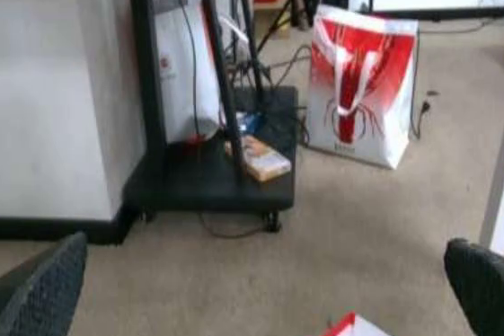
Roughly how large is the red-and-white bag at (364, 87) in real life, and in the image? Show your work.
Physical span ≈ 28.2 cm
Endpoints: (310, 83), (413, 91)
Apparent span = √((413 - 310)² + (91 - 83)²) = 103 px
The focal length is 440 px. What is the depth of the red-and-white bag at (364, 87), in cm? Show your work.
Distance = focal length × physical span / apparent span = 440 × 28.2 / 103 = 120.5 cm
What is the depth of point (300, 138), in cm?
138.0
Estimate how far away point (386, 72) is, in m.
1.137
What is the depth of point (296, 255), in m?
0.965
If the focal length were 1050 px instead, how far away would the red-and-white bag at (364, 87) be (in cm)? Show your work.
Distance = focal length × physical span / apparent span = 1050 × 28.2 / 103 = 287.5 cm
